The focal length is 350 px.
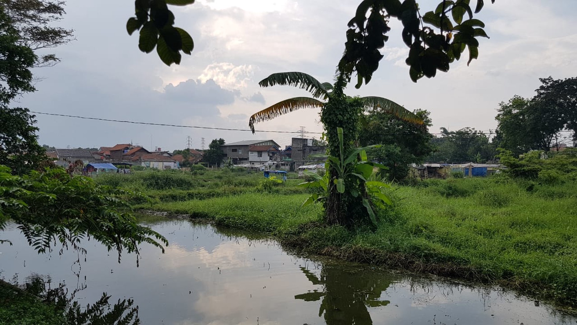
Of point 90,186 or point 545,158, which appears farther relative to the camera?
point 545,158

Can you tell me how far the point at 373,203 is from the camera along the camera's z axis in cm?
790

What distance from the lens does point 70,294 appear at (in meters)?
4.85

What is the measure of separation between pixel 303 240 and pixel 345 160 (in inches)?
76.5

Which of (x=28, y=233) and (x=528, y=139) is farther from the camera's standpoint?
(x=528, y=139)

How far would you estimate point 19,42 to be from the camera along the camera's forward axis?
8.09m

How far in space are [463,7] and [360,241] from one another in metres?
5.76

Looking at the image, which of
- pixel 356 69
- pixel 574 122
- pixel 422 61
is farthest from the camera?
pixel 574 122

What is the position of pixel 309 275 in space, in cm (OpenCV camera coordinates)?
(36, 191, 588)

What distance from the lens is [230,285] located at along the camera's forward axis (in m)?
5.41

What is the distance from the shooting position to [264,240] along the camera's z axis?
8.55 meters

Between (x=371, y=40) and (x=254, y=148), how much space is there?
123ft

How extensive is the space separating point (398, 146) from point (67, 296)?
14789 millimetres

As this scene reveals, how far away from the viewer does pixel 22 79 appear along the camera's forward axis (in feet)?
21.0

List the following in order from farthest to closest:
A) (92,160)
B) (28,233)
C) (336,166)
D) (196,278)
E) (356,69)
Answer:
(92,160) → (336,166) → (196,278) → (28,233) → (356,69)

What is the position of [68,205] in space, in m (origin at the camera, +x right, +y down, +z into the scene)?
(-2.49, 0.49, 3.93)

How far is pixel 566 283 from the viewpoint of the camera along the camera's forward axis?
4.62 metres

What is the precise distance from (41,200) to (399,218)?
264 inches

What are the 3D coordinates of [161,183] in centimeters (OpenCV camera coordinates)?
(-652, 105, 1781)

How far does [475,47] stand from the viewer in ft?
4.70

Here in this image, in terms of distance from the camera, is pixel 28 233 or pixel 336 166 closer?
pixel 28 233

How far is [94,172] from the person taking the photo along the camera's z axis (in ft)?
90.6

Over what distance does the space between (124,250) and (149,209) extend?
6572 mm
